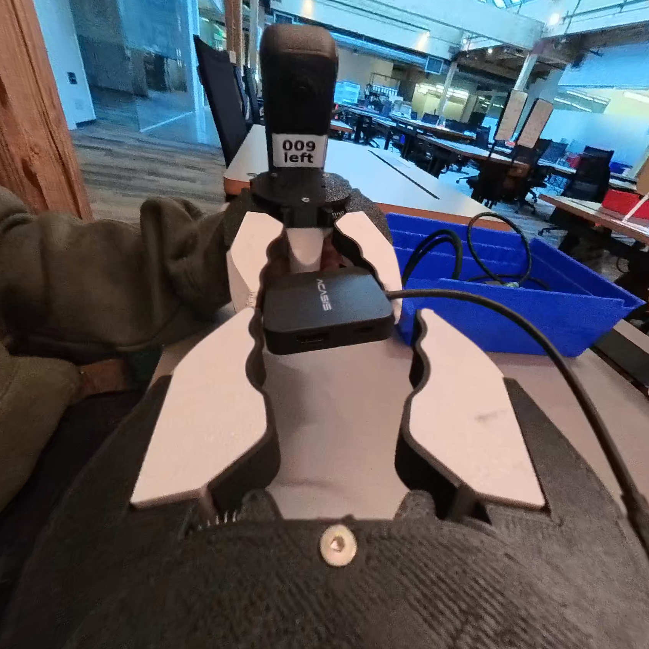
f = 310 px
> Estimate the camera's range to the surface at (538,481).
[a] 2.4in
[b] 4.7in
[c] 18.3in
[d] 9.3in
a
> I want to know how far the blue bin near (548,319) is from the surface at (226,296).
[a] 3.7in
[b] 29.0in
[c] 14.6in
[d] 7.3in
c
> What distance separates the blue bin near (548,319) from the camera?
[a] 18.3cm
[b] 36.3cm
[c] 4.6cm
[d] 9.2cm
b
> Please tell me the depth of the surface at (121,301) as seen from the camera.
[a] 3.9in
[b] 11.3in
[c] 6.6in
b
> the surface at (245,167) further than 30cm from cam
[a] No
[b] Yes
b
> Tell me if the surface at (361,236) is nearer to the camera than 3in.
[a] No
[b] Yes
a
